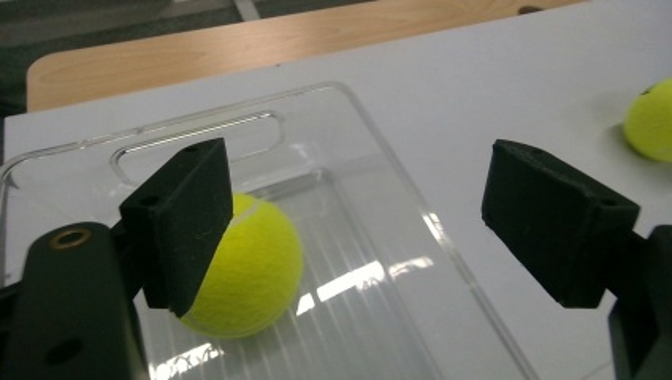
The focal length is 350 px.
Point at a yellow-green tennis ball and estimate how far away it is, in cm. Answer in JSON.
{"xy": [252, 276], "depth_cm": 14.0}
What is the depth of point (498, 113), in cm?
29.6
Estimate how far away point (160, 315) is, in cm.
18.1
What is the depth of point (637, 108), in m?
0.270
